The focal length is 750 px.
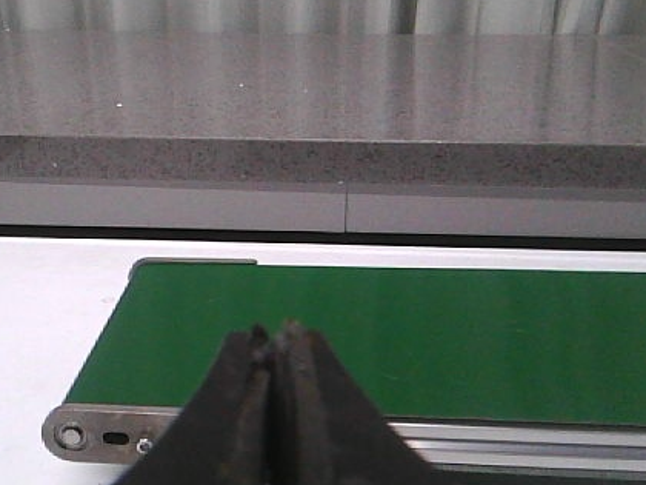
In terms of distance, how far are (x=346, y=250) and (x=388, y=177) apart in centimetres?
7.3

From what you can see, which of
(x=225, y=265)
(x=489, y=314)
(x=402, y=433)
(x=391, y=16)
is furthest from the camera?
(x=391, y=16)

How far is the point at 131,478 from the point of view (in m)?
0.076

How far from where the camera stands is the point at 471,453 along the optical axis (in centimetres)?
33.4

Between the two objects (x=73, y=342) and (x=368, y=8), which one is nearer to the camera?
(x=73, y=342)

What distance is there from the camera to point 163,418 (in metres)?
0.328

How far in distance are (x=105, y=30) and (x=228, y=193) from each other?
27.07 inches

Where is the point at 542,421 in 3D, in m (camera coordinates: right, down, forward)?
(0.092, 0.075, 0.333)

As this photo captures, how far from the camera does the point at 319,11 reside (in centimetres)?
119.2

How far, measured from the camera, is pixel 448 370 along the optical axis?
0.369m

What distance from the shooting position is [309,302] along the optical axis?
1.414 ft

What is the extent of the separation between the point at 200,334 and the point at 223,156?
0.901 ft

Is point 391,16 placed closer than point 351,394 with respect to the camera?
No

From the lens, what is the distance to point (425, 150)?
0.636m

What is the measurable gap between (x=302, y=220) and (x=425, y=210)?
108 mm

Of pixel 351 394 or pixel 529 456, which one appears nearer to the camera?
pixel 351 394

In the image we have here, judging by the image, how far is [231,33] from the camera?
1.190 metres

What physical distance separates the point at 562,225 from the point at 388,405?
0.387 metres

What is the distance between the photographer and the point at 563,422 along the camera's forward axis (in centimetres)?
33.2

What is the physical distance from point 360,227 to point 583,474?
36.4 centimetres

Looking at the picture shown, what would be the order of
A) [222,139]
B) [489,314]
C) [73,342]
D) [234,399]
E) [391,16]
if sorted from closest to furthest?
[234,399] < [489,314] < [73,342] < [222,139] < [391,16]

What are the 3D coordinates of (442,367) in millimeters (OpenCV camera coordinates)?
(57, 59, 370)

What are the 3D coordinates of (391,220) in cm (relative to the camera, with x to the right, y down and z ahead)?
(6.0, -1.9, 67.3)
